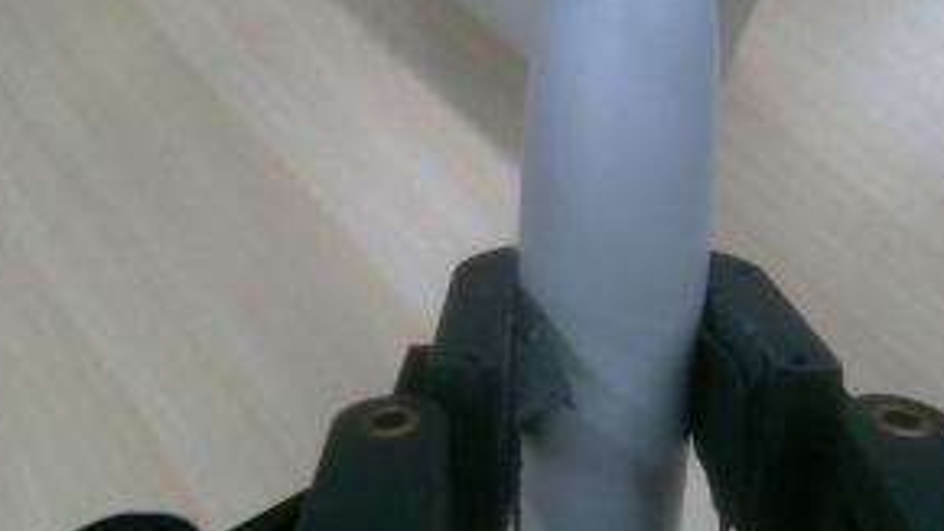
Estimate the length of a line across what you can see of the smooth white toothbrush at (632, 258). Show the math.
Actual size ≈ 2.3 cm
Edges: (518, 252), (706, 262)
Size in the image = sqrt((706 - 518)^2 + (262 - 252)^2) = 188 px
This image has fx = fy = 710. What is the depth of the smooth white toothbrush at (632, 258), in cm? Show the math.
Distance = focal length * actual size / size in the image = 710 * 2.3 / 188 = 8.7 cm
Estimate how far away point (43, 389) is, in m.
0.207
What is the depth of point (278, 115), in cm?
25.1
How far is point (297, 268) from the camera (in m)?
0.226
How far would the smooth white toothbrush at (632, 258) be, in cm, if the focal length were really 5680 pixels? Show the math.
Distance = focal length * actual size / size in the image = 5680 * 2.3 / 188 = 69.5 cm
